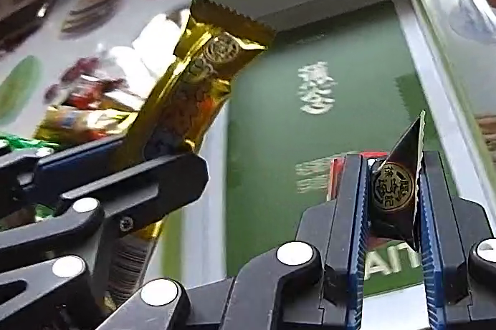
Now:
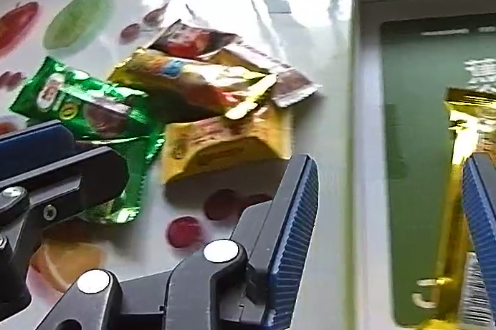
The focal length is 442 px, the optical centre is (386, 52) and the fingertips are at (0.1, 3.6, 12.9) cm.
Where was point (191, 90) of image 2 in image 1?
[80, 135]
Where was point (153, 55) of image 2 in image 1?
[59, 110]
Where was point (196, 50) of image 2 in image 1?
[93, 100]
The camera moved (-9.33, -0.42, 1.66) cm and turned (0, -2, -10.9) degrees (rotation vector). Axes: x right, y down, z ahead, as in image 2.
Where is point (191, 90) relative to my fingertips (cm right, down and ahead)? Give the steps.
Same point in image 1: (80, 135)
Lens distortion: too large to triangulate
Estimated depth ≈ 23.0 cm
Right of the camera ≈ -10.9 cm
Down from the camera ≈ 2.1 cm
Offset = (right, down, depth) - fingertips = (-10.9, 2.1, 23.0) - (0.1, 3.6, 12.9) = (-11.0, -1.5, 10.1) cm
Is that point where the fingertips would close? no
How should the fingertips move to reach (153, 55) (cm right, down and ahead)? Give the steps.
Same point in image 1: (59, 110)
Lens distortion: too large to triangulate
Estimated depth ≈ 26.2 cm
Right of the camera ≈ -15.3 cm
Down from the camera ≈ 0.2 cm
Offset = (right, down, depth) - fingertips = (-15.3, 0.2, 26.2) - (0.1, 3.6, 12.9) = (-15.4, -3.4, 13.3) cm
Is that point where the fingertips would close? no
